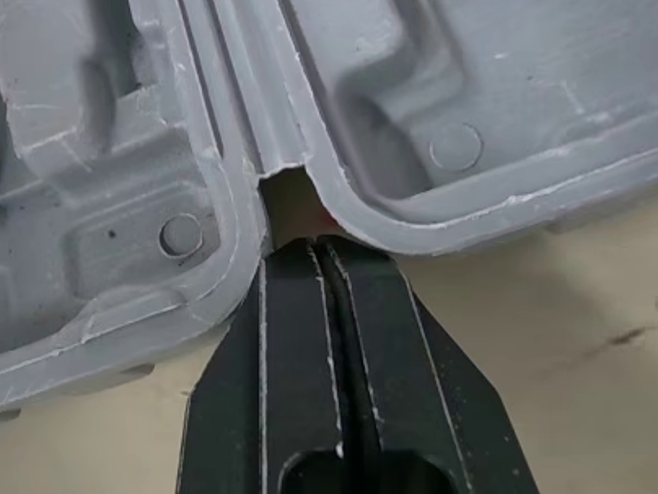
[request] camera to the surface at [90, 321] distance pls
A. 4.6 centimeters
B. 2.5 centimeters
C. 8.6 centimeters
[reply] C
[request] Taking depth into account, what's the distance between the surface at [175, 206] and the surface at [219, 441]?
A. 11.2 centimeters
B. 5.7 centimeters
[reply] B
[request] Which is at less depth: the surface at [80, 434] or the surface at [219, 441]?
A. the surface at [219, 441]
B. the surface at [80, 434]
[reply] A
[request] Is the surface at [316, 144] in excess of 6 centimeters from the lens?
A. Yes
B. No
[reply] A
